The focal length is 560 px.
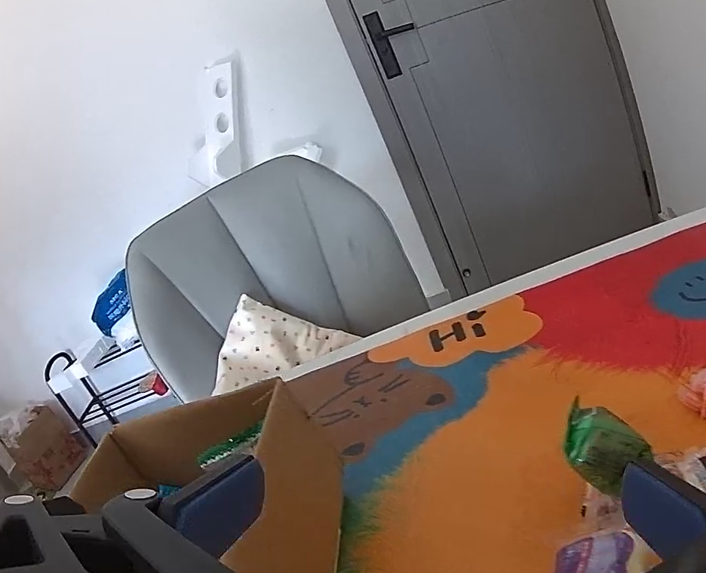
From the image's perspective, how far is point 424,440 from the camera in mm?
385

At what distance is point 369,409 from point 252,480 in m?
0.331

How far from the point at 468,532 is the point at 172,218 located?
81.8 cm

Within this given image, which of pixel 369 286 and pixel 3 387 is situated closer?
pixel 369 286

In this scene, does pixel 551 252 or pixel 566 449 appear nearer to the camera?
pixel 566 449

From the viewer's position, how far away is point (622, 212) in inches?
74.83

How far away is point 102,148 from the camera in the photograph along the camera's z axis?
6.268 feet

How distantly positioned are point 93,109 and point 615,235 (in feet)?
6.542

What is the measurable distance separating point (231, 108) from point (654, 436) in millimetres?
1746

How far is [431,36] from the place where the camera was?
171.2 cm

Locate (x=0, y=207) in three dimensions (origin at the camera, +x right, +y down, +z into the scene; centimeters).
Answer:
(-149.4, -34.8, 201.7)

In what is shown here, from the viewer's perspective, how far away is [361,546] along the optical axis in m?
0.320

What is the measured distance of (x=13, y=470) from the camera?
7.915 ft

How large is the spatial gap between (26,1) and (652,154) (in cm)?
239.9

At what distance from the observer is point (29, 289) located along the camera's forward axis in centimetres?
215.9

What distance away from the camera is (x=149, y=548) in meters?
0.072

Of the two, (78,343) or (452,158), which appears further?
(78,343)

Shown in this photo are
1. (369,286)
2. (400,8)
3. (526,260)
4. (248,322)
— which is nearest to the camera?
(248,322)

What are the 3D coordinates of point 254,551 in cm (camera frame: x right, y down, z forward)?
(-4.6, 11.4, 22.5)

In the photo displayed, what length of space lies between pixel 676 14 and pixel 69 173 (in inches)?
82.33

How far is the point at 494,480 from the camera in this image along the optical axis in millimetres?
320

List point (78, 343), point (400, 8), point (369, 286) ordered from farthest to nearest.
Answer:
point (78, 343) → point (400, 8) → point (369, 286)

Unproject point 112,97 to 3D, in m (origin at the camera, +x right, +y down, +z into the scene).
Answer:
(-0.886, -0.683, 1.835)
